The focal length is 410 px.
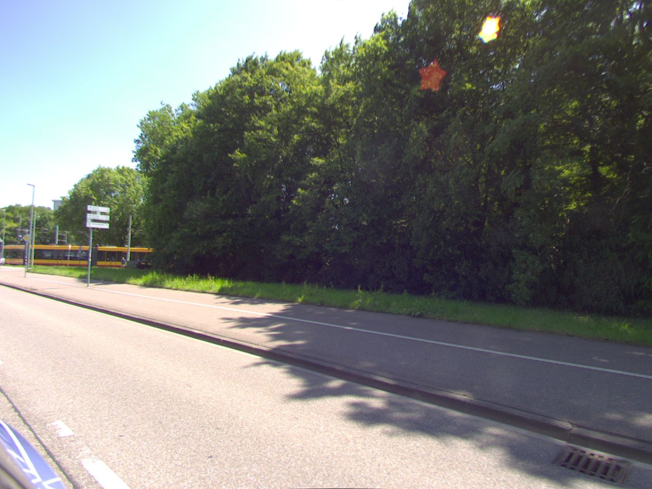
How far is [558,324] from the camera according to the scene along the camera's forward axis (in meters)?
8.41

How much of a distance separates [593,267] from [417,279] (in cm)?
728

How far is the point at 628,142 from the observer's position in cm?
1289

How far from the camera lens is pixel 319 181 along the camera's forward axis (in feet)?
71.2

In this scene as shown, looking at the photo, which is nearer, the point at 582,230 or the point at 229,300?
the point at 582,230

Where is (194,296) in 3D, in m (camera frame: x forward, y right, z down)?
(17.13, -5.44, 2.09)

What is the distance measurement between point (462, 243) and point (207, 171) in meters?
20.2

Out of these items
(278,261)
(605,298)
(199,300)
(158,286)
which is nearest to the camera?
(605,298)

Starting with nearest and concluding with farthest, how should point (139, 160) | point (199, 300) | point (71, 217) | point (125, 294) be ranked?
point (199, 300) < point (125, 294) < point (139, 160) < point (71, 217)

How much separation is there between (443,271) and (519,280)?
537 cm

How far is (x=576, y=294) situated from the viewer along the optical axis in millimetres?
12818

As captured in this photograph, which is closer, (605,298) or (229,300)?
(605,298)

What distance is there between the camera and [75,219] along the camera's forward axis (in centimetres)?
7651

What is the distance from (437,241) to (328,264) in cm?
857

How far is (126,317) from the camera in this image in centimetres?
1146

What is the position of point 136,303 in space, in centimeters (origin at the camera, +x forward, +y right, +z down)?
(1452, -662, 202)

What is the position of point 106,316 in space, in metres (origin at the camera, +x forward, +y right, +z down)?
(12.15, -6.41, 2.04)

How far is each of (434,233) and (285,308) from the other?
22.4 feet

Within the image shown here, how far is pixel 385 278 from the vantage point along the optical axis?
18.3m

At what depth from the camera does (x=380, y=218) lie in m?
18.5

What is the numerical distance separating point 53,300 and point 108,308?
476 cm

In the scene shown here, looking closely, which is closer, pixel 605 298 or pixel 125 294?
pixel 605 298

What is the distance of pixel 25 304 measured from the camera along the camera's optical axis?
49.6 ft
